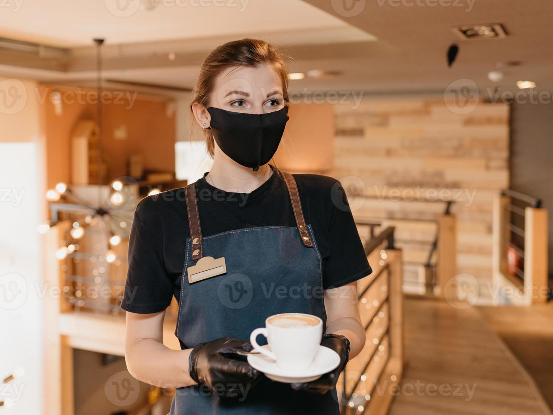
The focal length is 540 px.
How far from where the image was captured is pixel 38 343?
6.20 metres

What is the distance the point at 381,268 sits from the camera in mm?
3363

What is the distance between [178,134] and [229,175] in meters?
6.68

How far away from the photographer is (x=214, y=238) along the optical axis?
1.19m

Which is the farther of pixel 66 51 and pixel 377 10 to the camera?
pixel 66 51

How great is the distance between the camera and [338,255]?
48.1 inches

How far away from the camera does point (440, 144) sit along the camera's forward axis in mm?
7439

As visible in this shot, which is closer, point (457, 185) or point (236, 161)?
point (236, 161)

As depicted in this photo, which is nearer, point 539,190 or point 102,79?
point 102,79

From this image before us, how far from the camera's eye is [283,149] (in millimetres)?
1494

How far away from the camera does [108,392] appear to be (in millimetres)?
7236

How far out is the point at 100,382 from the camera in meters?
7.10

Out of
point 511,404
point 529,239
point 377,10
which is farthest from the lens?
point 529,239

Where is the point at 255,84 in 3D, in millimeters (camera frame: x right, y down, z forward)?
(-46, -269, 1183)

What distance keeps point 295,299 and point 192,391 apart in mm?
302

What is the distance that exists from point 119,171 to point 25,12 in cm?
338

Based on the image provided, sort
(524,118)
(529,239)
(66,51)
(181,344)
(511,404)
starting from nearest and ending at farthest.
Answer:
(181,344) → (511,404) → (66,51) → (529,239) → (524,118)

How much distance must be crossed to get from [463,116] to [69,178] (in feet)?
16.7

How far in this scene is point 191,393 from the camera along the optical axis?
3.85 ft

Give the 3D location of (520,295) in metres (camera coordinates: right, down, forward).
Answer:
(2.75, 0.99, 6.19)

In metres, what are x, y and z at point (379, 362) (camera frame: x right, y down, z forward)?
(0.65, 0.98, 3.43)

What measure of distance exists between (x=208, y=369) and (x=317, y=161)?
7.49 meters

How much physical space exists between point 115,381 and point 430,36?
6.54 m
